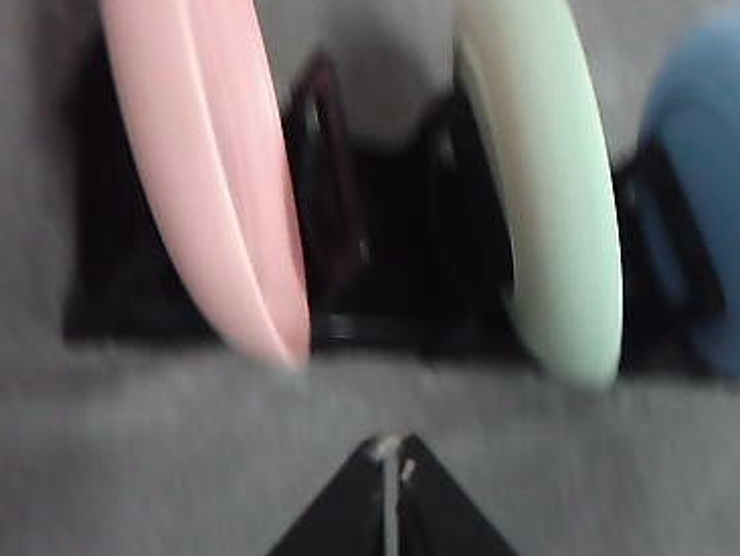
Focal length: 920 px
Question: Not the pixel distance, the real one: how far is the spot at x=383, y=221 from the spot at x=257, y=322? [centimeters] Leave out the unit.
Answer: 18.8

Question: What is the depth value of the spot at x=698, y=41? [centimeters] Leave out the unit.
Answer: 44.0

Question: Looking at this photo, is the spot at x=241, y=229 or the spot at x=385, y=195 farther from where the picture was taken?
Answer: spot at x=385, y=195

